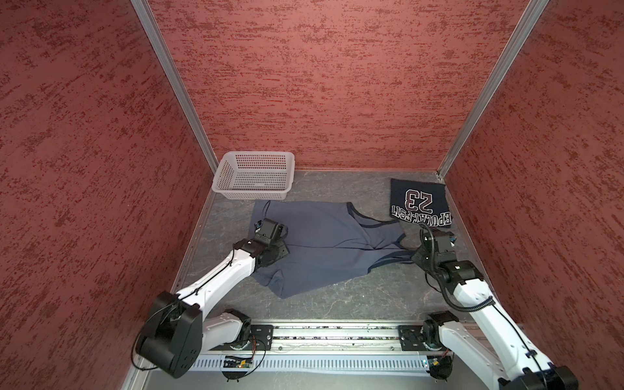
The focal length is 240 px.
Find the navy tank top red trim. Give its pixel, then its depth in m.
(426, 203), 1.083 m
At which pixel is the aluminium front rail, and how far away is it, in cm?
(289, 337), 76.5 cm
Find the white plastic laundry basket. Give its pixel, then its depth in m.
(261, 176), 1.205 m
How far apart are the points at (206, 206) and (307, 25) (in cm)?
88.4
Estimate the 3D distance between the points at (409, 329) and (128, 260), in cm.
89.4
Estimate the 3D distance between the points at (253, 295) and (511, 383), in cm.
71.6
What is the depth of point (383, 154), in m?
1.188
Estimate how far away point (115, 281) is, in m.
0.650
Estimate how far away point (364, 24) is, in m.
0.761
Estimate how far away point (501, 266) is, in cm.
87.3
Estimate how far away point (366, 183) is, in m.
1.194
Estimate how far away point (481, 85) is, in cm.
93.3
